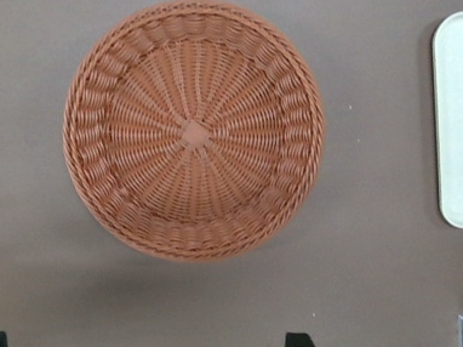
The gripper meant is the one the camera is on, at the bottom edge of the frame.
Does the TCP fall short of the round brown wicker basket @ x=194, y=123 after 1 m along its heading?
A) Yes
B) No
B
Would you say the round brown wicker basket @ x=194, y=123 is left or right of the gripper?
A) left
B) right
B
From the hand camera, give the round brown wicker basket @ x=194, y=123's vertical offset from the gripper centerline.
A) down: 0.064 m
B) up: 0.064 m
B
